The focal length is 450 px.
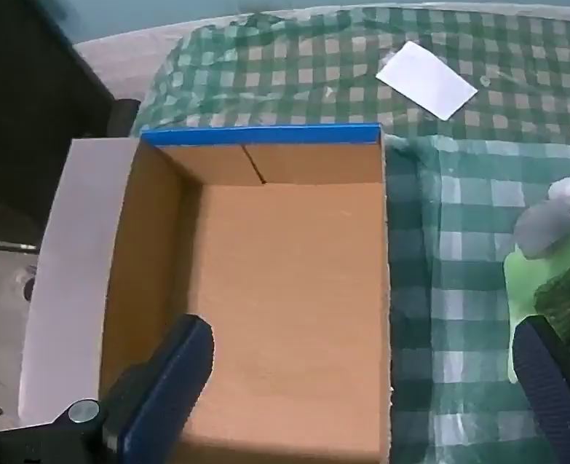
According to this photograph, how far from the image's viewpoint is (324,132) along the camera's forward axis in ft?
1.196

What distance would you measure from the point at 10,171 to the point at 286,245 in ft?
2.555

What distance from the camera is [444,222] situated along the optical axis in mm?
426

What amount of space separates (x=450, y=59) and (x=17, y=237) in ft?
3.955

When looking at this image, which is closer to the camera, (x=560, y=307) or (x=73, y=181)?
(x=560, y=307)

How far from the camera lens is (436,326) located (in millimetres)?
394

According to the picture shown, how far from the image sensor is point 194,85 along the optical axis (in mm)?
962

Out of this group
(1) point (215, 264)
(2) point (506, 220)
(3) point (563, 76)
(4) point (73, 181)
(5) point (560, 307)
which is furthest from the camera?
(3) point (563, 76)

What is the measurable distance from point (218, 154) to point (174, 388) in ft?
1.135

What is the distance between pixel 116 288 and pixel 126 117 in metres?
1.006

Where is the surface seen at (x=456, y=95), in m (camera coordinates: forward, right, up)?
(0.819, 0.341, 0.274)

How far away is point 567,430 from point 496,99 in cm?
88.7

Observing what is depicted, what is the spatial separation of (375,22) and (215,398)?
2.698 ft

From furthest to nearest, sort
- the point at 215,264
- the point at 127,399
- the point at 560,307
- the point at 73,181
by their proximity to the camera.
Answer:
the point at 73,181
the point at 215,264
the point at 560,307
the point at 127,399

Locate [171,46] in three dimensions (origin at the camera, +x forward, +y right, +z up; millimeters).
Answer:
(1060, -308, 466)

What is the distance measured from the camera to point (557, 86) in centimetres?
79.4

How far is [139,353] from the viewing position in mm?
391

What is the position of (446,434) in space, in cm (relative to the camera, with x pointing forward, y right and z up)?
(36.0, 14.0, -18.9)

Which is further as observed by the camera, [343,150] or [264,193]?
[264,193]

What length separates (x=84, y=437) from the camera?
0.075 meters

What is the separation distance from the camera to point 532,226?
369 mm

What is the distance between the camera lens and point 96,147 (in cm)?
55.0
